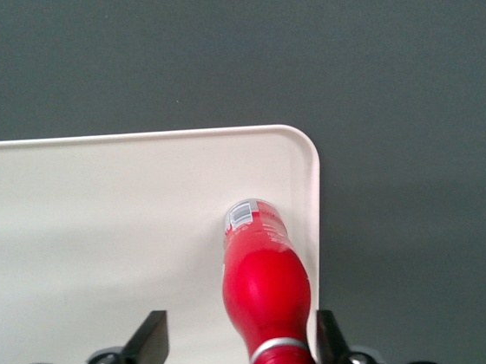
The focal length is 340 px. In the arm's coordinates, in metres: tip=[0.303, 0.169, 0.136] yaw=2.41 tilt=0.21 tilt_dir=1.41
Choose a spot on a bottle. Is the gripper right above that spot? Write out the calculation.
Bottle: pixel (265, 291)
Going straight down, the gripper lands at: (237, 314)
Offset right in the picture ≈ 0.015 m
Offset up in the picture ≈ 0.011 m
Picture right, in the arm's axes = (cos(yaw), sin(yaw)) = (cos(2.41), sin(2.41)) = (-0.744, 0.668)
Picture up, in the arm's axes = (-sin(yaw), cos(yaw)) = (-0.668, -0.744)
Move = offset right × picture right + offset up × picture up = 0.015 × (-0.744, 0.668) + 0.011 × (-0.668, -0.744) = (-0.019, 0.002) m
Target = tip + move = (0.303, 0.169) + (-0.019, 0.002) = (0.284, 0.171) m
Length of the move = √((-0.019)² + 0.002²) = 0.019 m
Lined up (within 0.02 m)? 0.019 < 0.02, so yes
